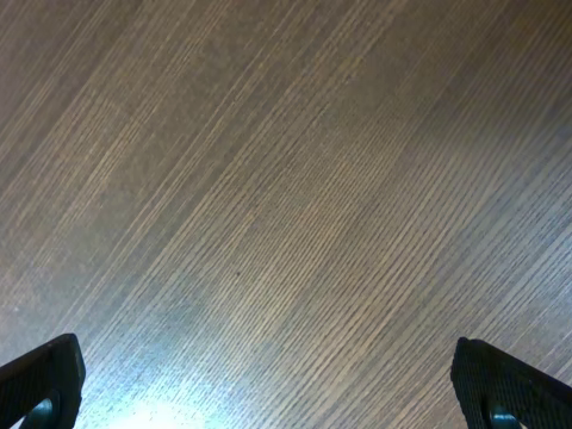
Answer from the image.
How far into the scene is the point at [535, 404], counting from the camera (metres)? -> 0.068 m.
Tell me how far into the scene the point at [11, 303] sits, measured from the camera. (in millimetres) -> 266 mm.
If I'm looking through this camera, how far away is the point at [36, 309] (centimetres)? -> 26.2 cm.
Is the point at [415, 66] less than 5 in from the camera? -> No.
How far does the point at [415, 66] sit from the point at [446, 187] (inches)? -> 2.9 in.
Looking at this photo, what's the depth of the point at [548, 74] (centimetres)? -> 21.6 cm.
